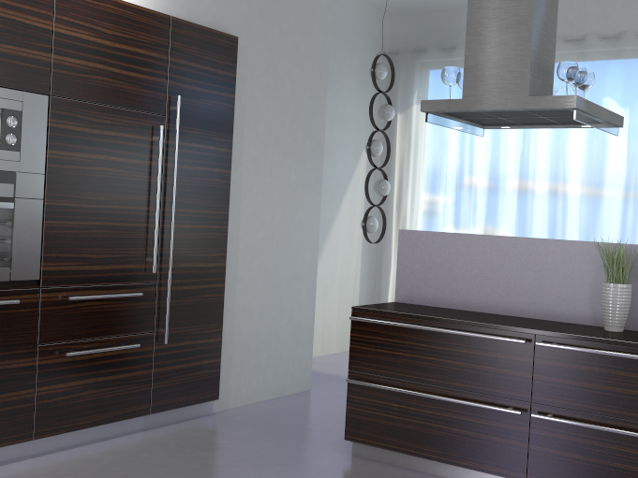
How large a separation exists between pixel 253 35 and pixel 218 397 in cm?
245

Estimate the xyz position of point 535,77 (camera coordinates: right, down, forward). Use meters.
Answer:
(1.24, -0.93, 4.71)

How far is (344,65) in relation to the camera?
26.5 feet

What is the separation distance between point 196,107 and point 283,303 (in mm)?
1670

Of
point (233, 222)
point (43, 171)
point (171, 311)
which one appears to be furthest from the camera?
point (233, 222)

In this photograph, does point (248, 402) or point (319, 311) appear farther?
point (319, 311)

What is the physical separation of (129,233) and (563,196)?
4.24 metres

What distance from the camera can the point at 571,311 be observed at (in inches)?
174

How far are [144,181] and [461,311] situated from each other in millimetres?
1993

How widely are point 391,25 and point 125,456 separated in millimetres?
5632

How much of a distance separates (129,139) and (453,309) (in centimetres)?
211

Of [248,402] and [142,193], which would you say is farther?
[248,402]

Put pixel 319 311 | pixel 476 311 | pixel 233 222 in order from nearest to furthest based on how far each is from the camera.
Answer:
pixel 476 311, pixel 233 222, pixel 319 311

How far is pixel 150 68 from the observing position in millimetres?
4903

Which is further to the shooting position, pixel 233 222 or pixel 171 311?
pixel 233 222

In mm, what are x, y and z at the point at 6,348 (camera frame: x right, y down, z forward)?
(-1565, 549, 4267)

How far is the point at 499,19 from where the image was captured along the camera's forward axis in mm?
4756

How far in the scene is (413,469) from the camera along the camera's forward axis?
4.52 meters

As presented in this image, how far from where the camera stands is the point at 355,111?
8270 mm

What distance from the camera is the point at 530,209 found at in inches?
302

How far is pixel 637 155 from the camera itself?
7080 mm

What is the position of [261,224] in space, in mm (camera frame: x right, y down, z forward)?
(-400, -99, 5888)

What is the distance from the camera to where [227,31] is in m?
5.48
